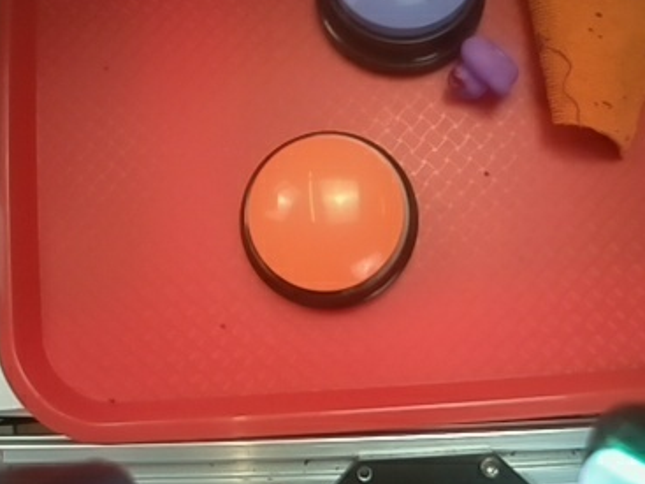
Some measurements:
Query: How far are the orange button at x=331, y=217 and the tray at x=71, y=319 from each other in m? Tell me briefly.
Result: Just about 0.148 m.
Query: distance from camera to the spot at pixel x=507, y=219 in m? Tell me briefly.
Result: Somewhere near 0.297 m.
Query: Can you tell how far the orange button at x=331, y=217 is from the camera in m? Tell me briefly.
Result: The camera is 0.273 m from the orange button at x=331, y=217.
Query: What's the distance to the tray at x=71, y=319 from the camera position in m? Tell me briefly.
Result: It's about 0.307 m away.
Query: If I'm looking through this camera, how far away is the spot at pixel x=55, y=347 in m? Tell me briefly.
Result: It's 0.305 m away.
Query: Based on this photo, what's the distance between the spot at pixel x=607, y=263 and the spot at pixel x=355, y=2 in m? Tell me briefly.
Result: Straight line: 0.182 m.
Query: How far off is the spot at pixel x=391, y=233 from whoever took this picture in m? Tell me briefly.
Result: I'd estimate 0.272 m.
